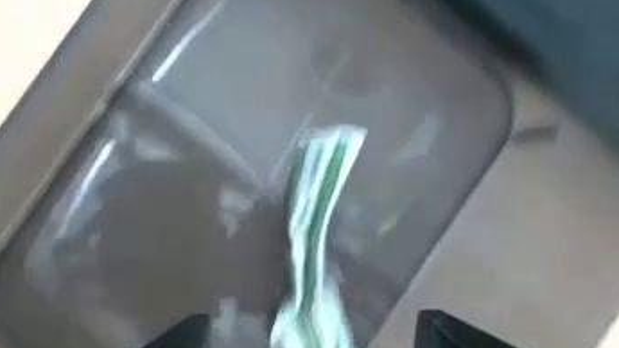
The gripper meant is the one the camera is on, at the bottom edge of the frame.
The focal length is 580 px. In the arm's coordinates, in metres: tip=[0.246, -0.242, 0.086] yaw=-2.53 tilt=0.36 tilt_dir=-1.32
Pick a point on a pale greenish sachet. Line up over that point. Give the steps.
Pale greenish sachet: pixel (316, 261)
Where the gripper would land: (252, 285)
Offset right in the image ≈ 0.022 m
Offset up in the image ≈ 0.008 m
Image right, in the arm's axes = (cos(yaw), sin(yaw)) = (cos(-2.53), sin(-2.53)) = (-0.819, -0.574)
Image up, in the arm's axes = (-sin(yaw), cos(yaw)) = (0.574, -0.819)
Move = offset right × image right + offset up × image up = 0.022 × (-0.819, -0.574) + 0.008 × (0.574, -0.819) = (-0.013, -0.019) m
New position = tip + move = (0.246, -0.242) + (-0.013, -0.019) = (0.233, -0.261) m
Distance to move = √((-0.013)² + (-0.019)²) = 0.023 m
Lined up before moving (within 0.02 m)? 0.023 ≥ 0.02, so no
